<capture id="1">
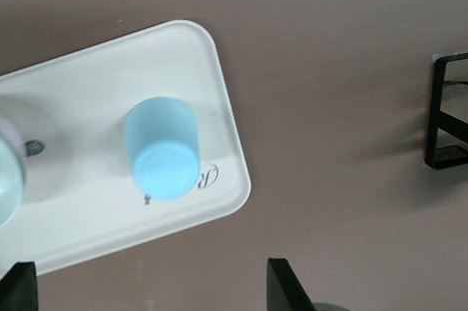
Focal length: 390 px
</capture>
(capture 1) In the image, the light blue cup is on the left.
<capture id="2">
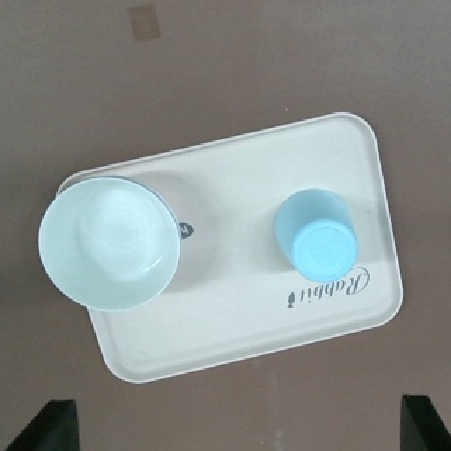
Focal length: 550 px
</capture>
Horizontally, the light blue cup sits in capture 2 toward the right.
